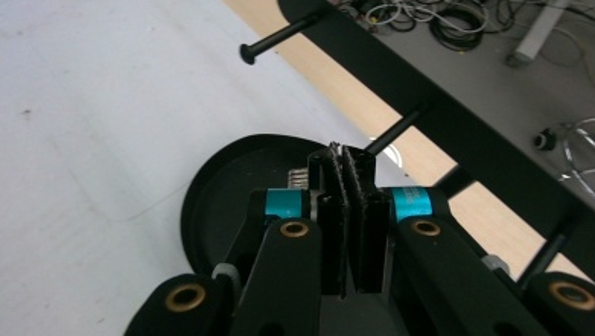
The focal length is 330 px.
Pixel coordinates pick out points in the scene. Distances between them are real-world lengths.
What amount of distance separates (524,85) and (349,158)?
1402 millimetres

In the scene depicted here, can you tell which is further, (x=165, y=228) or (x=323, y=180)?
(x=165, y=228)

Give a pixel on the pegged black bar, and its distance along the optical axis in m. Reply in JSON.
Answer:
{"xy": [407, 79], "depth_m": 0.126}

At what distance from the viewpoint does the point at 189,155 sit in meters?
0.32

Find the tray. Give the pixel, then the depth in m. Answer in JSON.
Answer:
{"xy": [210, 187], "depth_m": 0.298}

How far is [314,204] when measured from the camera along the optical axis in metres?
0.09

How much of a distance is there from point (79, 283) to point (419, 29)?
138.7 cm

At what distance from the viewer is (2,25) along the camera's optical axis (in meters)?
0.38

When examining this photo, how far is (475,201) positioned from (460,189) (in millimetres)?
190

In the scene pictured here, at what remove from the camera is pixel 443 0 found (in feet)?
4.50

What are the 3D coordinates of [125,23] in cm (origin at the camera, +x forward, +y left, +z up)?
(39.2, 20.4, 17.2)

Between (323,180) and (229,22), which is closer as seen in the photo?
(323,180)

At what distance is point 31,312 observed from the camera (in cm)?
25.9

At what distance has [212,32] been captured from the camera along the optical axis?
15.38 inches

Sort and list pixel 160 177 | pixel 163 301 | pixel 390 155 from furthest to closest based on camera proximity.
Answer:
pixel 390 155 → pixel 160 177 → pixel 163 301

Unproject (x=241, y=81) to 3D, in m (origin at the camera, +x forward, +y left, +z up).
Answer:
(0.362, 0.061, 0.095)

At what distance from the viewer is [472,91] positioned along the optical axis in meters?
1.18

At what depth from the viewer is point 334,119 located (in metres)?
0.34

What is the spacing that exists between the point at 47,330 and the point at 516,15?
173.6 cm
